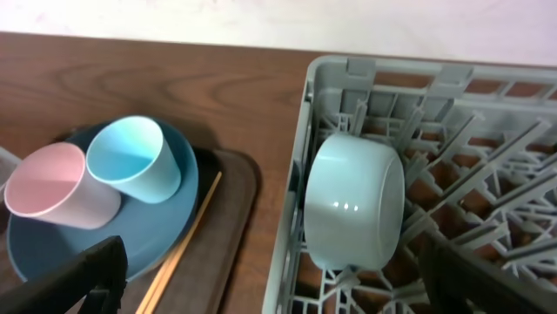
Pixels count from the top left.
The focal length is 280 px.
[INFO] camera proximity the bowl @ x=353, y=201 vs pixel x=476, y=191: The bowl @ x=353, y=201
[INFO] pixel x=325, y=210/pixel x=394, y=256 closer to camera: Pixel x=325, y=210
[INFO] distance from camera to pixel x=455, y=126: 332 mm
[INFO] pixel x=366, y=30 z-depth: 406 mm
